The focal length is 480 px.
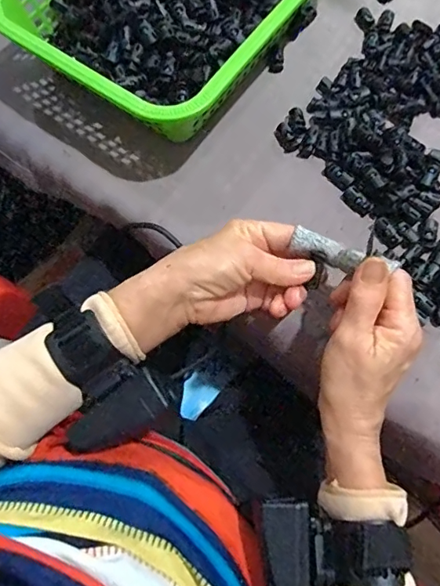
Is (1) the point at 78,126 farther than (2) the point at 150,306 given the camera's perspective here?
Yes

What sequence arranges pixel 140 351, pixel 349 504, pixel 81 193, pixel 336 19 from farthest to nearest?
pixel 336 19 > pixel 81 193 > pixel 140 351 > pixel 349 504

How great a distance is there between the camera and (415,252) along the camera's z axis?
381mm

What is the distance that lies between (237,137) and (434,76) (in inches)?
7.93

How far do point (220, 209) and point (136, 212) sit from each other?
0.072 metres

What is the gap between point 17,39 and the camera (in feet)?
1.236

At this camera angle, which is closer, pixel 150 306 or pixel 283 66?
pixel 150 306

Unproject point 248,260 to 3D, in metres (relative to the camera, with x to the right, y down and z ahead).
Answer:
(0.020, -0.023, 0.327)

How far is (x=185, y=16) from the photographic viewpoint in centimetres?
38.8

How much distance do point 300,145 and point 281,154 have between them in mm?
19

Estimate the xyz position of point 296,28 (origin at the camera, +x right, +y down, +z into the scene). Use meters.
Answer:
(0.077, -0.270, 0.460)

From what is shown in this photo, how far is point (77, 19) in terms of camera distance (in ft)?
1.314

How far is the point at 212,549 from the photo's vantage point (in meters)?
0.328

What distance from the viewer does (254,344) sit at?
0.512 metres

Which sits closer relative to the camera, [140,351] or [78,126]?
[140,351]

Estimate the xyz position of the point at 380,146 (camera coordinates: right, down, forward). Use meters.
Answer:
(0.139, -0.128, 0.400)

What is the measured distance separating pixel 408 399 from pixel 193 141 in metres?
0.281

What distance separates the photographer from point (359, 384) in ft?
0.995

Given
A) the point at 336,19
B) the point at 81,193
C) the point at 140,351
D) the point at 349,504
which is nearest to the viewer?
the point at 349,504

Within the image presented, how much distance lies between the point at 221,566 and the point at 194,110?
314mm

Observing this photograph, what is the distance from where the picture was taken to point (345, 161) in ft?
1.334

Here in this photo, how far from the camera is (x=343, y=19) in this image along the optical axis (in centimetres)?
46.9
